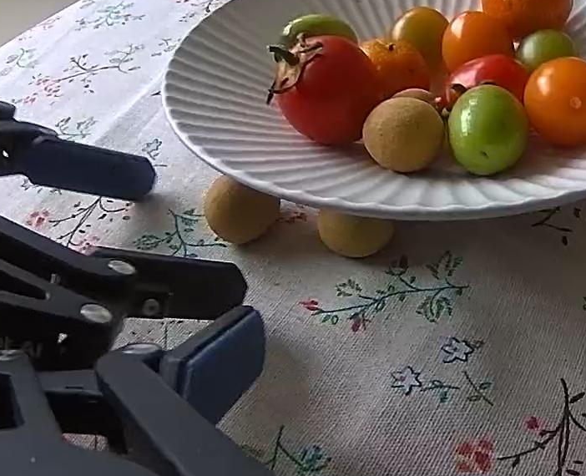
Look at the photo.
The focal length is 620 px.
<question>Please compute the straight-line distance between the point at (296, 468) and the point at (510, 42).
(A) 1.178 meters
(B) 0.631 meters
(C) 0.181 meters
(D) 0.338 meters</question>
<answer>C</answer>
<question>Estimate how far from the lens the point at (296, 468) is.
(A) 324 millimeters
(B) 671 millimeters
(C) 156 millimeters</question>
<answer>C</answer>
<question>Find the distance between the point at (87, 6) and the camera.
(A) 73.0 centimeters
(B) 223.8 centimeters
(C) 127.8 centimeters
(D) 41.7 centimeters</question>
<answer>D</answer>
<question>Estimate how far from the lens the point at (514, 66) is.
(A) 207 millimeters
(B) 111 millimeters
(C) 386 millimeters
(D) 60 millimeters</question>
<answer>A</answer>
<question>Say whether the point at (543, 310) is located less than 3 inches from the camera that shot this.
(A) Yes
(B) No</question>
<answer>B</answer>
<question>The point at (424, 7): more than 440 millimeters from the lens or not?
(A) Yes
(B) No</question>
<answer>B</answer>
